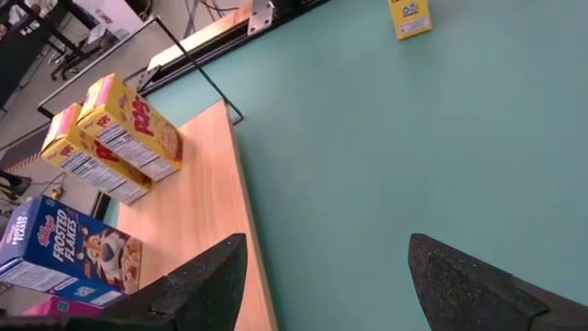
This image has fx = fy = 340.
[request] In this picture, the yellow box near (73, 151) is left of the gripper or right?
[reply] left
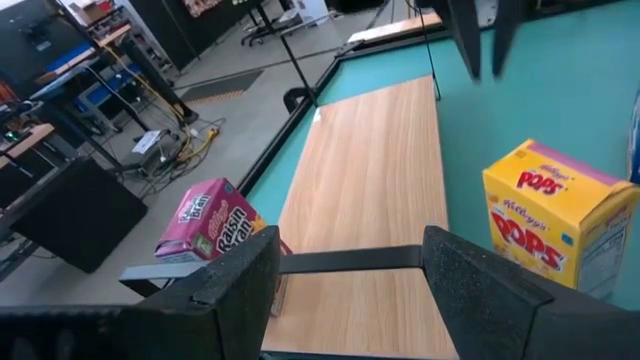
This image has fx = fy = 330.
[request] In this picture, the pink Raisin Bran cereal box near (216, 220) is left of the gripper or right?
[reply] left
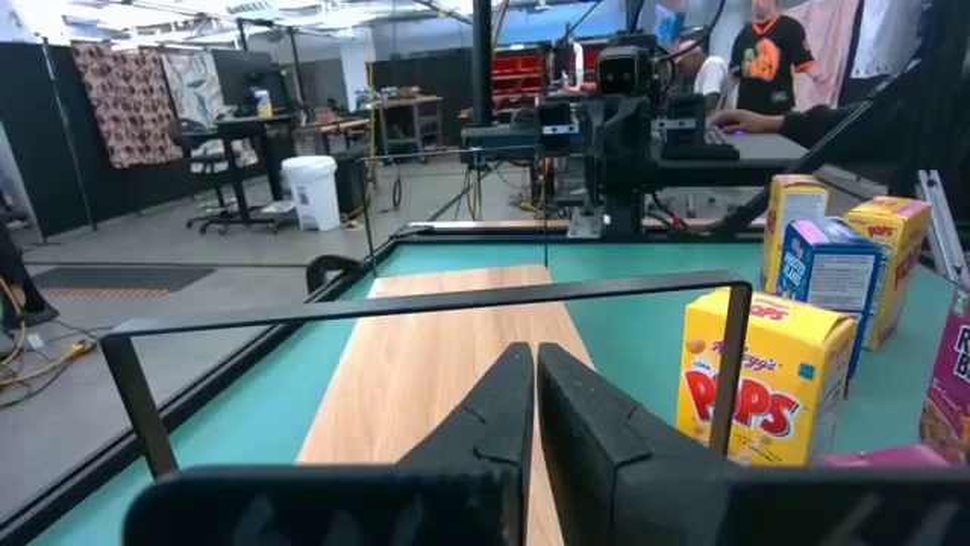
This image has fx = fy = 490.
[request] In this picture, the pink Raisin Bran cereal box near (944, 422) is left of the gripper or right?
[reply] right
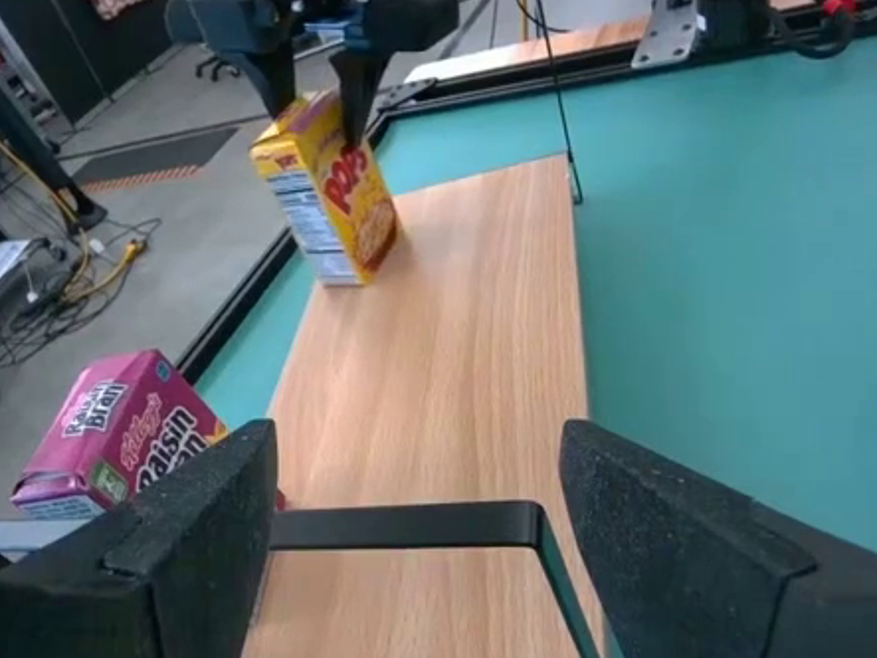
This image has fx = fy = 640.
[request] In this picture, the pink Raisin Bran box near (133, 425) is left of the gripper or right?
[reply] left
